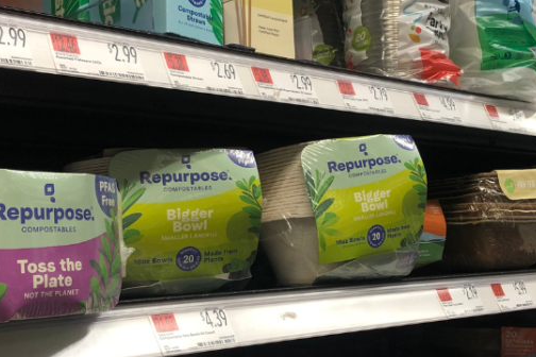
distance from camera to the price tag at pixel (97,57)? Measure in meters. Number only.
0.748
